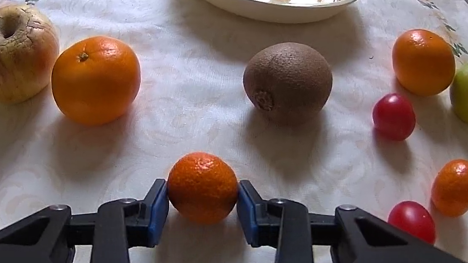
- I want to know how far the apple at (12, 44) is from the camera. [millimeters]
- 168 millimeters.
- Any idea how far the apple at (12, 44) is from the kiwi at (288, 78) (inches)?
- 7 inches.
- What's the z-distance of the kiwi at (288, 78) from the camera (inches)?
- 7 inches.
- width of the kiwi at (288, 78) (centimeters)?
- 5 centimeters.
